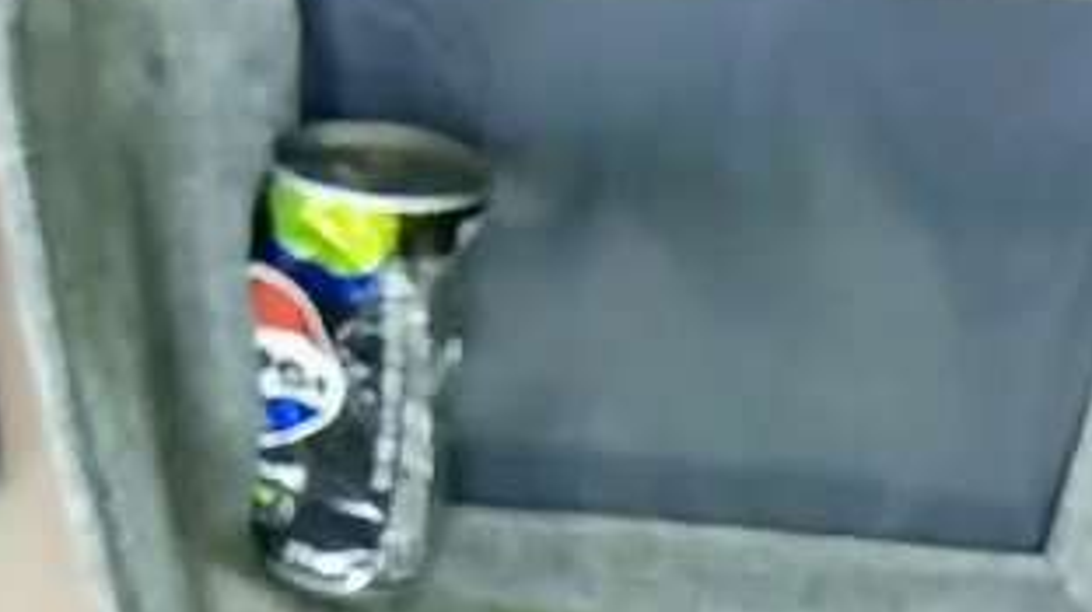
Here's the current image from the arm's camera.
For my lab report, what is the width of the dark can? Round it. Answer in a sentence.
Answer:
A grasp on the dark can requires a jaw opening of about 0.05 m.
